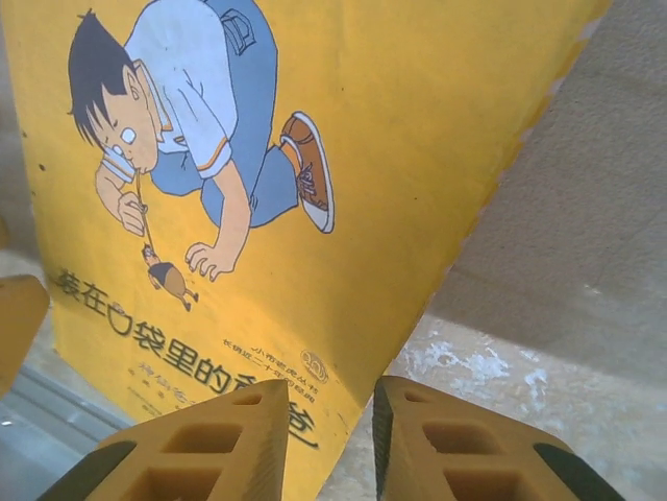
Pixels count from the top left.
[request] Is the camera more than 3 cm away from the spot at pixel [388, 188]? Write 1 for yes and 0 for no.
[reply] 1
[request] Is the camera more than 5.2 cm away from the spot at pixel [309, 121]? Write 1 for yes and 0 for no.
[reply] 1
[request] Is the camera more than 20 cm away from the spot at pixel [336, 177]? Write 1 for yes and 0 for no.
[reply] 0
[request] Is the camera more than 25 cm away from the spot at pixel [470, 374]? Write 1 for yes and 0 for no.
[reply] 0
